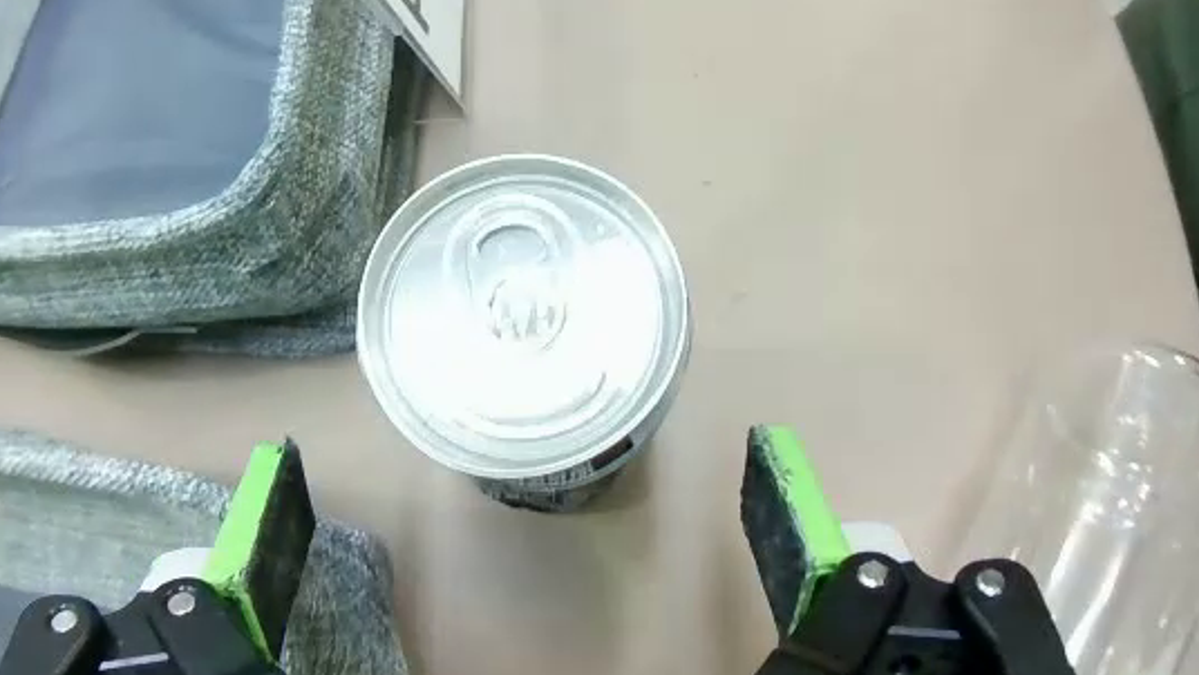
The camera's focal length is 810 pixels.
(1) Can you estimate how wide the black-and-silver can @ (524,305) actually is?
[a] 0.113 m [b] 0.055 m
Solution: b
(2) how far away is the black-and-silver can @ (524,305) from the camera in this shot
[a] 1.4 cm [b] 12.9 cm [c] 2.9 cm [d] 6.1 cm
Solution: b
